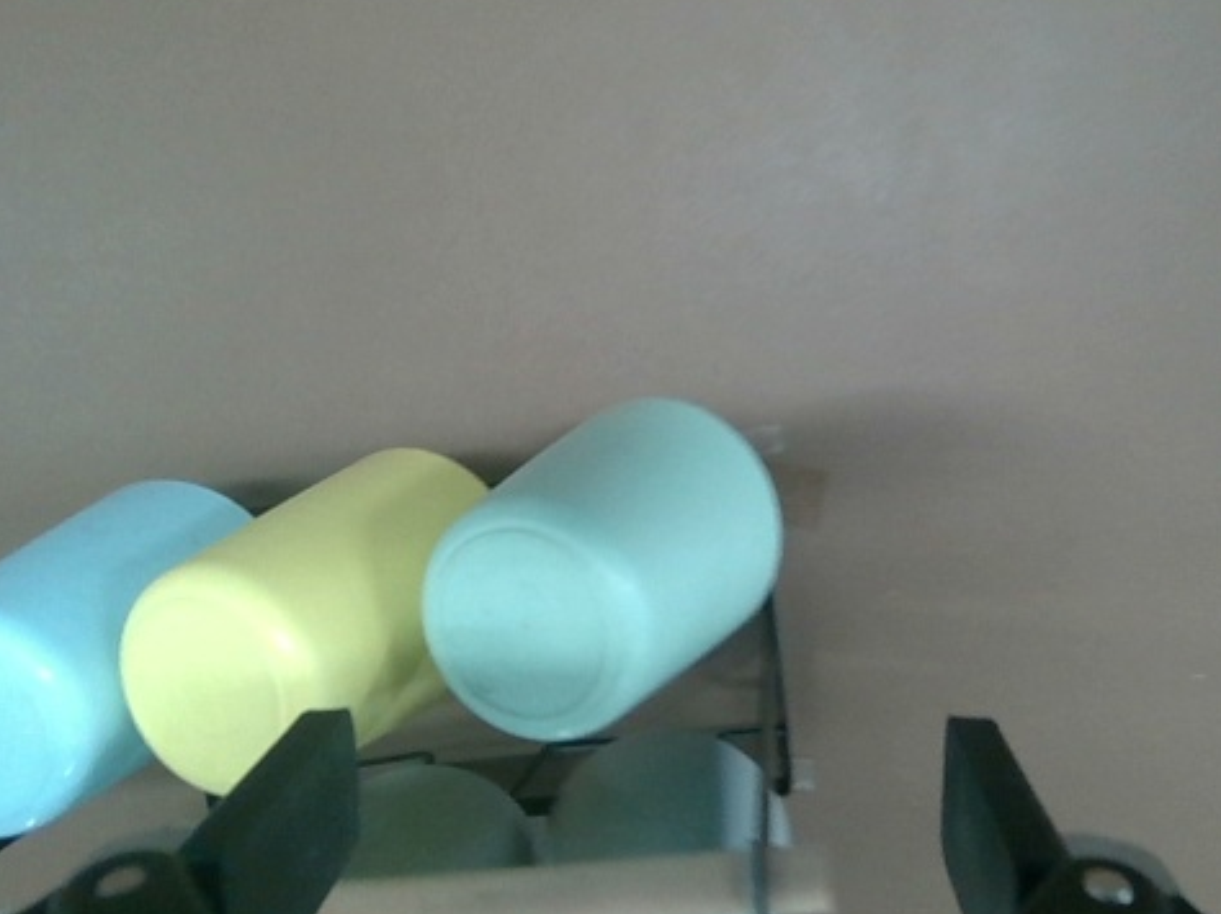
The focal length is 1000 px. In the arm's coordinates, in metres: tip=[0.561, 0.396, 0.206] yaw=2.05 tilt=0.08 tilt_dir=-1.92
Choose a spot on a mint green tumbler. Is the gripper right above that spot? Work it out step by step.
Mint green tumbler: pixel (627, 552)
Spot straight below the gripper: (693, 621)
Gap right in the picture ≈ -0.014 m
Gap up in the picture ≈ 0.019 m
Picture right, in the arm's axes = (cos(yaw), sin(yaw)) = (cos(2.05), sin(2.05)) = (-0.461, 0.887)
Picture up, in the arm's axes = (-sin(yaw), cos(yaw)) = (-0.887, -0.461)
Move = gap right × picture right + gap up × picture up = -0.014 × (-0.461, 0.887) + 0.019 × (-0.887, -0.461) = (-0.010, -0.021) m
New position = tip + move = (0.561, 0.396) + (-0.010, -0.021) = (0.551, 0.375) m
Distance to move = √((-0.010)² + (-0.021)²) = 0.023 m
Lined up (within 0.02 m)? 0.023 ≥ 0.02, so no
